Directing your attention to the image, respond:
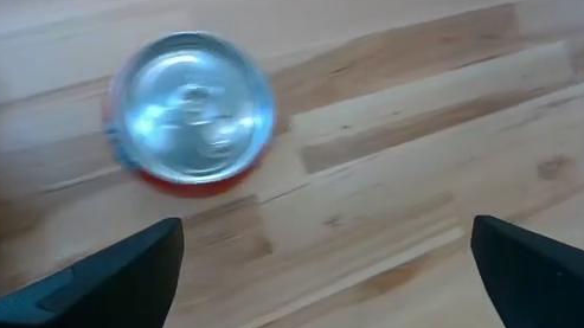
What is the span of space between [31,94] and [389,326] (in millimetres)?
291

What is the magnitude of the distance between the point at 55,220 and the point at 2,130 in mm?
60

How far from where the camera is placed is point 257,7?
0.888 feet

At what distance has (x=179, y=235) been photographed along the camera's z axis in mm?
105

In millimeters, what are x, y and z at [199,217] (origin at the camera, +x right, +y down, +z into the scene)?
(-61, 35, 254)

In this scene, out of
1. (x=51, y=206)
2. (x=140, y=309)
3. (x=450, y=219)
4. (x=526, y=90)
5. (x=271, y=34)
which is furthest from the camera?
(x=526, y=90)

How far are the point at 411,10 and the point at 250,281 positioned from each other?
9.53 inches

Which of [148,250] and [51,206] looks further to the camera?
[51,206]

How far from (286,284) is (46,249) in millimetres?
153

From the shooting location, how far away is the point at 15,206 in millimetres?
225

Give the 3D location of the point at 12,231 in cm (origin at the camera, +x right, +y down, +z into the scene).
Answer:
(-16.4, 4.0, 22.4)

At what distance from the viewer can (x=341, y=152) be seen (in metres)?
0.285

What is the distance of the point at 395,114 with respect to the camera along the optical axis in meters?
0.298

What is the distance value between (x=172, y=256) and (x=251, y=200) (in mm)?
166

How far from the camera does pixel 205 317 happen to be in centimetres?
25.3

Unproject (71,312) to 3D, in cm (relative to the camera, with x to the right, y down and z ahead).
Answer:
(-3.6, 2.4, 6.2)

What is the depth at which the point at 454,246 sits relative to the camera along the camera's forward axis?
30.9cm

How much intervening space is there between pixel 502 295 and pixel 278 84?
0.210 meters

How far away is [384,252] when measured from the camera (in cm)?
29.1

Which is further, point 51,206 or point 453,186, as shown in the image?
point 453,186

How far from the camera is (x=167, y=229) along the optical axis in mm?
98

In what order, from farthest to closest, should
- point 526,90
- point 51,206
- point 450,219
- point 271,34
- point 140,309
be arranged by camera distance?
point 526,90 > point 450,219 > point 271,34 > point 51,206 > point 140,309

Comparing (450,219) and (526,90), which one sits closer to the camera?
(450,219)
